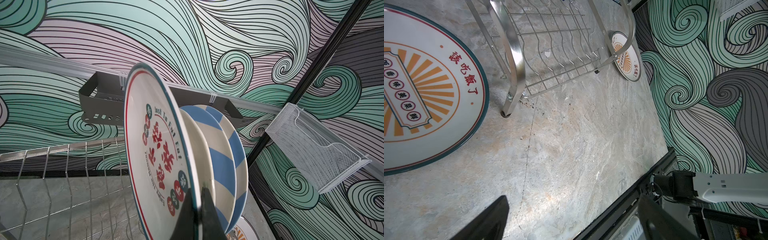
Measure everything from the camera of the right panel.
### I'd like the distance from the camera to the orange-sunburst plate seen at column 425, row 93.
19.1 centimetres

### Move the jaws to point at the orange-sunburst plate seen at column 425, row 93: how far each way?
left by 20.7 centimetres, then up by 3.7 centimetres

